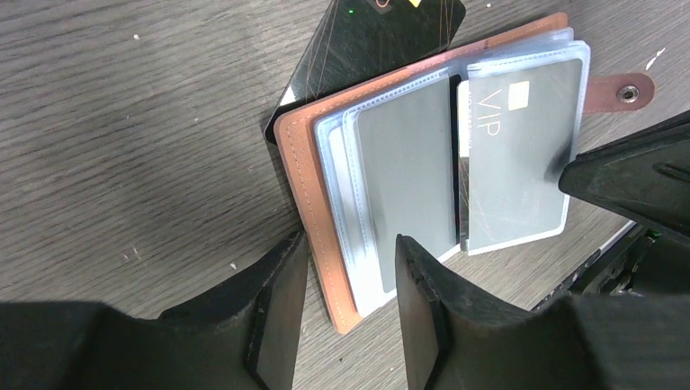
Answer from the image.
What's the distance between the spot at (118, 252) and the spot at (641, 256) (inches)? 16.1 inches.
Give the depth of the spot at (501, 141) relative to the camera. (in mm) 167 millimetres.
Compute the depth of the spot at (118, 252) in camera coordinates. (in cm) 11.8 centimetres.
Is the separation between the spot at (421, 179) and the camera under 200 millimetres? Yep.
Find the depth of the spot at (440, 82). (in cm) 15.0 centimetres.
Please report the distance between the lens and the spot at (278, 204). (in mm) 142 millimetres.
